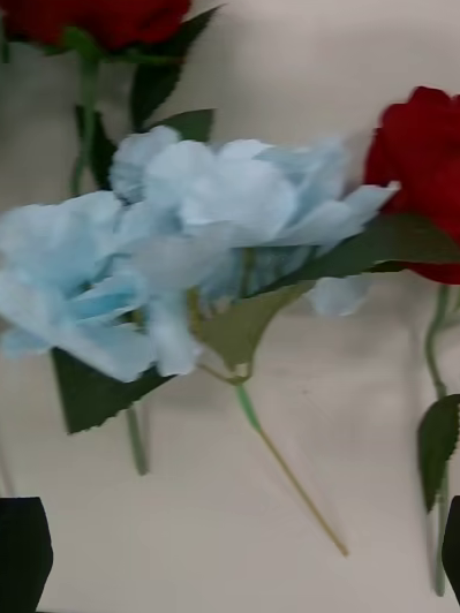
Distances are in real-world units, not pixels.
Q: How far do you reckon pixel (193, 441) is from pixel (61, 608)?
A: 21.2cm
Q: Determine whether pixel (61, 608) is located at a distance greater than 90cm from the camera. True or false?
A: false
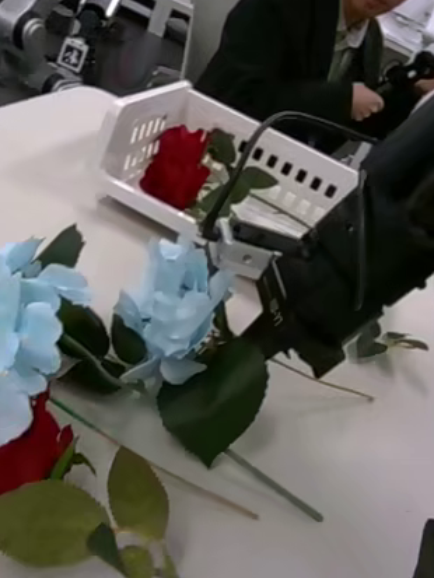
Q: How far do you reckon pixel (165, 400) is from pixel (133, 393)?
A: 4.5cm
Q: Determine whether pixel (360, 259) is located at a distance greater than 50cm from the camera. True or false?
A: false
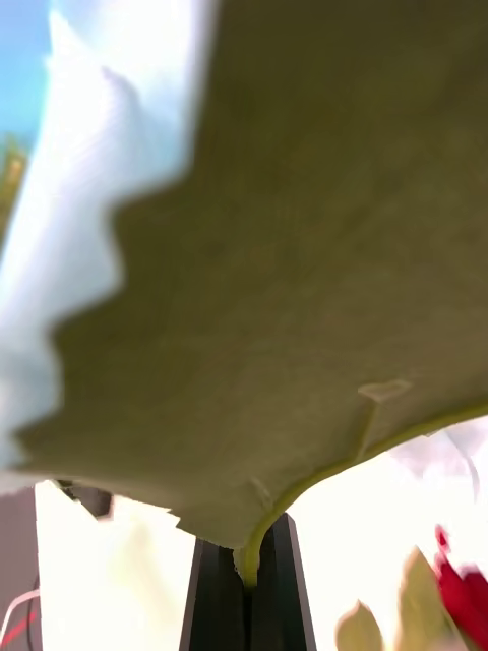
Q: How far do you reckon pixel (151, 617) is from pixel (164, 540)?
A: 8.2cm
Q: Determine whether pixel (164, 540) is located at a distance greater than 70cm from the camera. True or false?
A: false
